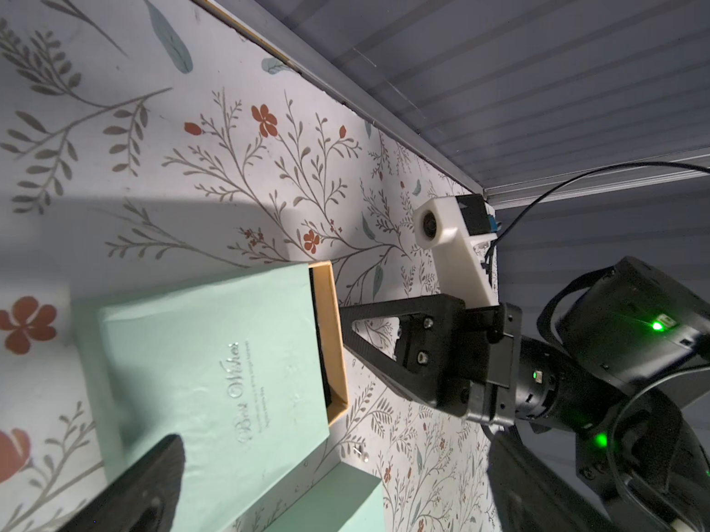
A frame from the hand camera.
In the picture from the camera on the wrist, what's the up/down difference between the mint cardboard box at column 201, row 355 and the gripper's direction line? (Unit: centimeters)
Moving 1 centimeter up aligns it.

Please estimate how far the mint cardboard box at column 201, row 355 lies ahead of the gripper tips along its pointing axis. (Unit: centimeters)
Approx. 3 centimeters.

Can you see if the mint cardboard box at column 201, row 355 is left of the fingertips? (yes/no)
yes

